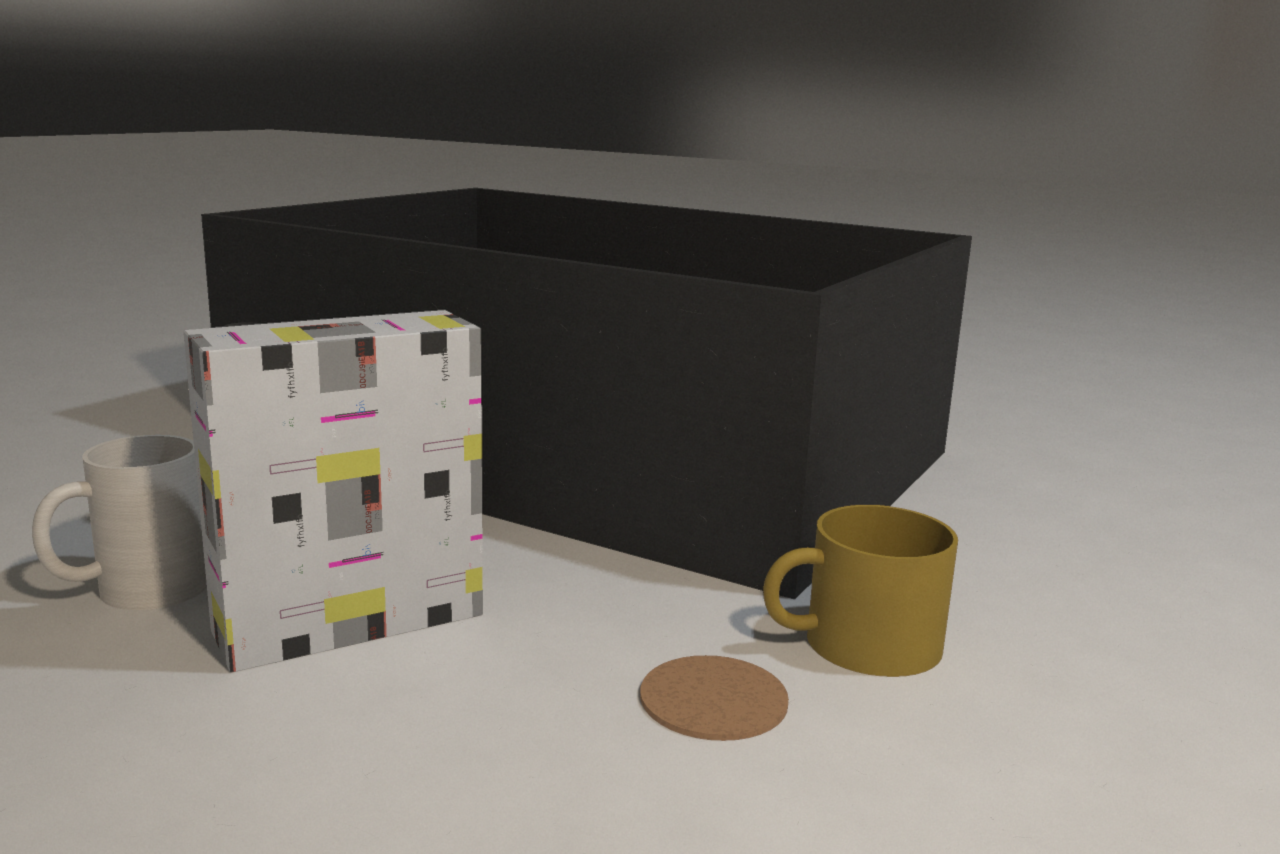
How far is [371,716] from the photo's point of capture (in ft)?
2.03

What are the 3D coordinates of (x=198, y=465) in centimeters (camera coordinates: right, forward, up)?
(-26.8, 66.0, -2.3)

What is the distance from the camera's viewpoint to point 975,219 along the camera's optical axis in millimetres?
3223

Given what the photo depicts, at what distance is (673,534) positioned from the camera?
0.82 metres

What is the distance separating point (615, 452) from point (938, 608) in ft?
0.88

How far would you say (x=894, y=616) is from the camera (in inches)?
26.31

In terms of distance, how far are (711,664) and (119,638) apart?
376 millimetres

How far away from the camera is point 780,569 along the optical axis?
0.68 metres

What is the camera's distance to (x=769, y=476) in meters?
0.77

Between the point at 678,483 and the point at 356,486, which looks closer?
the point at 356,486

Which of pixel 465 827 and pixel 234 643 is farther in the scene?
pixel 234 643

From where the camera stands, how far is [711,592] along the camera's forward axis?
30.92 inches

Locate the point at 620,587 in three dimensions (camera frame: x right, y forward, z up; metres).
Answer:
(-0.014, 0.788, -0.116)

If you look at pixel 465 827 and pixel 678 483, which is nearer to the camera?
pixel 465 827

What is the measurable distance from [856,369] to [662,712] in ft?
1.02

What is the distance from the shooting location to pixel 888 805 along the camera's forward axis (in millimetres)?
558

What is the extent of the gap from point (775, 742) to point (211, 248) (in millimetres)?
698
